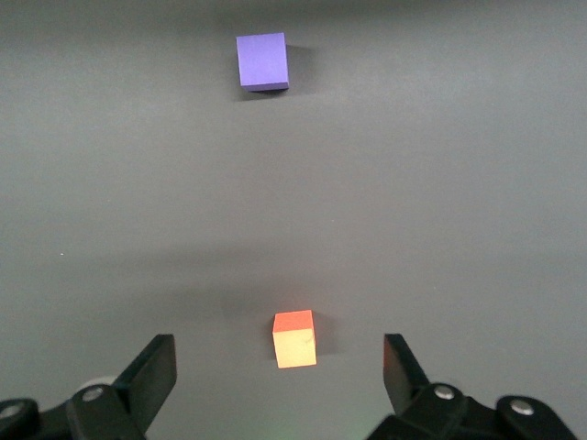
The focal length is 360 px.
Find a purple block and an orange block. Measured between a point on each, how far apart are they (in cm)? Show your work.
Purple block: pixel (262, 61), depth ≈ 44.8 cm
Orange block: pixel (295, 337), depth ≈ 53.1 cm
Gap across the image ≈ 37.9 cm
Depth gap = 53.1 - 44.8 = 8.3 cm
Total distance = sqrt(gap across the image^2 + depth gap^2) = sqrt(37.9^2 + 8.3^2) = 38.8 cm
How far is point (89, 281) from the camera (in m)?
0.579
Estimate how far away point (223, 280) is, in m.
0.575
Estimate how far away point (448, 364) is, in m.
0.600
